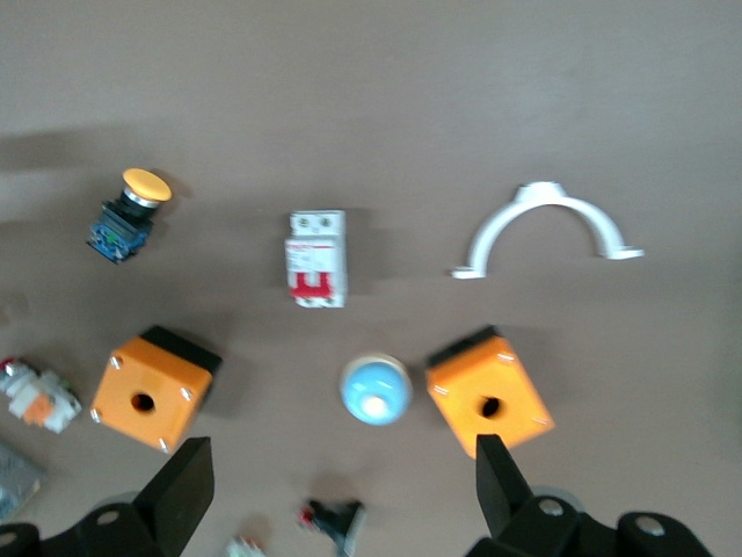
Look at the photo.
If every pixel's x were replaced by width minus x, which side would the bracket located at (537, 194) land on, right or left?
Left
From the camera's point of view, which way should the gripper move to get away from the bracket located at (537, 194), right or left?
Left
